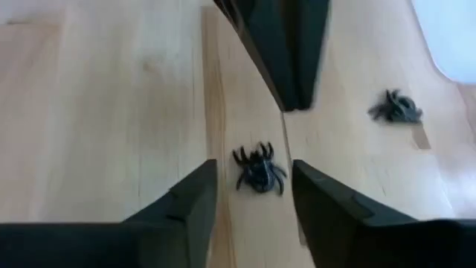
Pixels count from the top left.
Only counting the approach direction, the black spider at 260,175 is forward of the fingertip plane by 1.8 centimetres.
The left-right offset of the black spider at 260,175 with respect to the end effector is 0.3 centimetres right.
